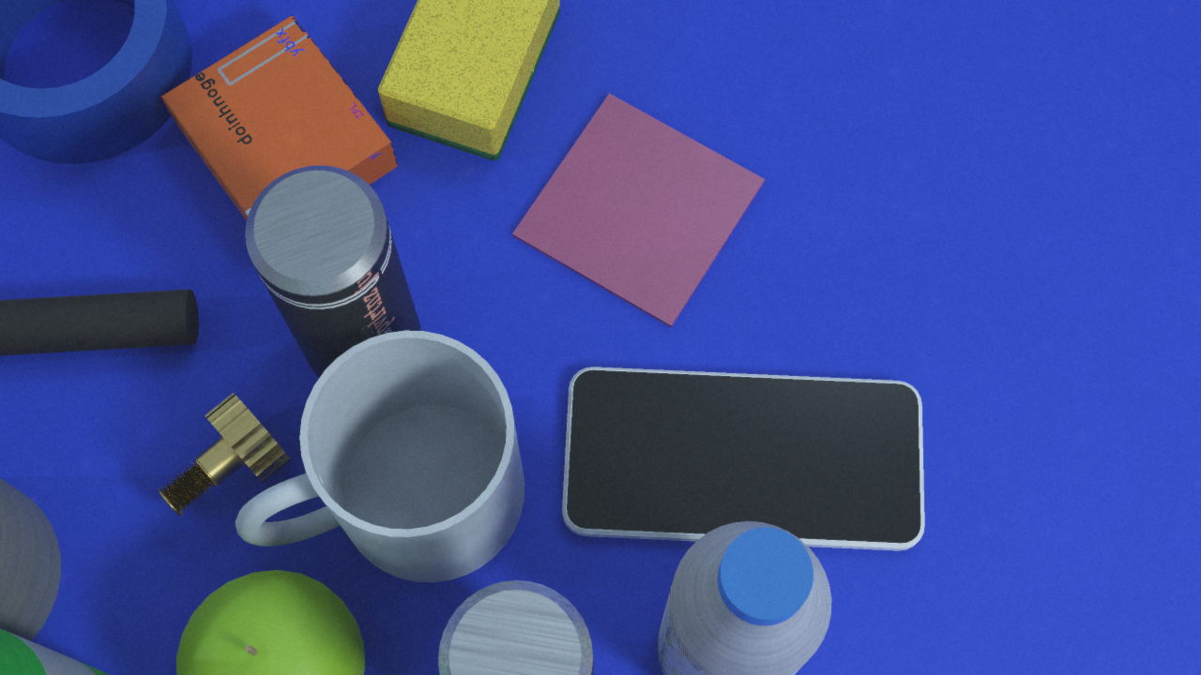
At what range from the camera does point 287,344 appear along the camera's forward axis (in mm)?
709

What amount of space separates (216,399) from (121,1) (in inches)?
8.36

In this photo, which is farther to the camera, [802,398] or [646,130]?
[646,130]

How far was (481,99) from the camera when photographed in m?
0.709

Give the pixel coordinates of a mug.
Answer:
(403,459)

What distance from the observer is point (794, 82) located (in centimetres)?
75.3

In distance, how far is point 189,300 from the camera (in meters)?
0.694

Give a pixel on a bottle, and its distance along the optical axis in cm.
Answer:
[745, 605], 49.8 cm

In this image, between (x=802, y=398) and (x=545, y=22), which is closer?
(x=802, y=398)

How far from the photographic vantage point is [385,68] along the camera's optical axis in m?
0.755

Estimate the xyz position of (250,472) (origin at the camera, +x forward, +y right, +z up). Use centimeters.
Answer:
(68.9, -15.4, -6.0)

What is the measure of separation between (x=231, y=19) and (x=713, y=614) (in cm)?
40.8

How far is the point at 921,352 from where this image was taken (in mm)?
709

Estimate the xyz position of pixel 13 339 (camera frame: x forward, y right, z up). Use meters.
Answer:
(0.686, -0.258, -0.001)

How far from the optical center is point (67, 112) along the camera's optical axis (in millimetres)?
693

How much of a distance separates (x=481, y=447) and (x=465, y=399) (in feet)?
0.086

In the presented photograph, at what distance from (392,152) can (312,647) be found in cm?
23.8

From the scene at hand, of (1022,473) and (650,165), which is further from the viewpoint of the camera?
(650,165)

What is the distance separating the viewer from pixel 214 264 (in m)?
0.721
